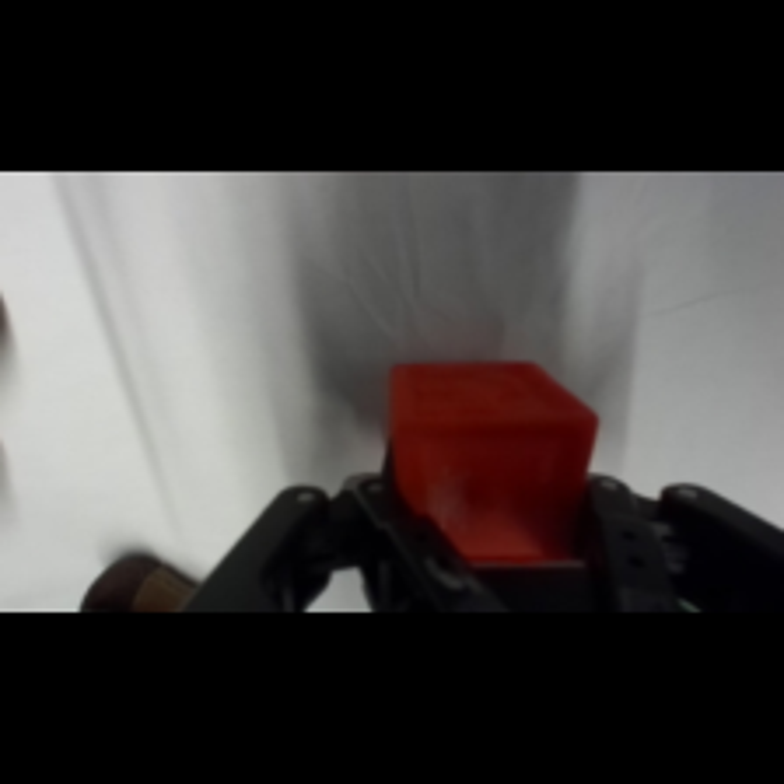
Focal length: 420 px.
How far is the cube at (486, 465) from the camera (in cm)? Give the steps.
Actual size ~ 5.6 cm
Edge pixels: (393, 465), (586, 465)
Size in pixels = 586 - 393 = 193 px
Distance = focal length * actual size / size in pixels = 420 * 5.6 / 193 = 12.2 cm
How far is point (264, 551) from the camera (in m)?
0.093
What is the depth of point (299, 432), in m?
0.177
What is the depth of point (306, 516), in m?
0.107
